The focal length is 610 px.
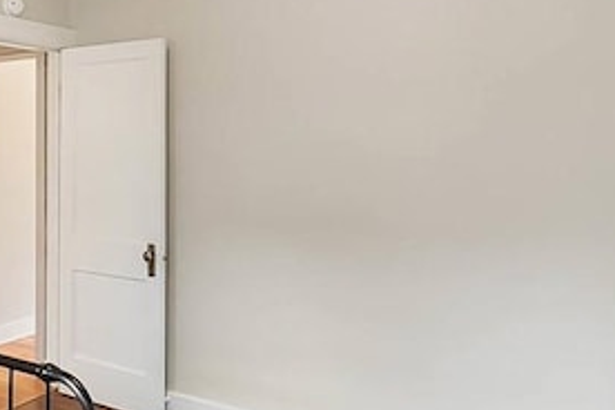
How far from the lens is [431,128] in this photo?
270cm

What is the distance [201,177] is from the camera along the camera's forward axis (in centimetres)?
314

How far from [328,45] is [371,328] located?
1.29 m

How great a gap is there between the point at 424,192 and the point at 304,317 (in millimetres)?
808

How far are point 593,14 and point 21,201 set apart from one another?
3.87m

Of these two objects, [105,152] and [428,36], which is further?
[105,152]

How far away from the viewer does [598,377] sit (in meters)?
2.53

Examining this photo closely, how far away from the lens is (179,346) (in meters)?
3.23

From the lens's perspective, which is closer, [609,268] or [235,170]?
[609,268]

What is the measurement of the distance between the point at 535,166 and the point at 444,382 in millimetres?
954

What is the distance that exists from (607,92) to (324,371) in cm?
161

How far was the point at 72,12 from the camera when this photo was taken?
3.39 m

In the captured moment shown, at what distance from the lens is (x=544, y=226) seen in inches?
101

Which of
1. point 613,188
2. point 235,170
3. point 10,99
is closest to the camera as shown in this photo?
point 613,188

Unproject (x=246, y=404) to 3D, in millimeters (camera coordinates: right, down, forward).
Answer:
(-333, 999, 3095)

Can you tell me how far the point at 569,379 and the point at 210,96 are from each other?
6.47 feet

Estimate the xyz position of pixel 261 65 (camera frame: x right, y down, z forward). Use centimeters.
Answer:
(-24, -68, 298)

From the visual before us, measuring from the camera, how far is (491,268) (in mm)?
2645

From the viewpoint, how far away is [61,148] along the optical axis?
334cm

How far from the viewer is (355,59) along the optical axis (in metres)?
2.80

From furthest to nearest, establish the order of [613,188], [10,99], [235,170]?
[10,99]
[235,170]
[613,188]

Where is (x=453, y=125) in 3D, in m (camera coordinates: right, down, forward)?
(0.56, -0.33, 2.66)

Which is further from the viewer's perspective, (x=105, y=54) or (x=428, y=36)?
(x=105, y=54)
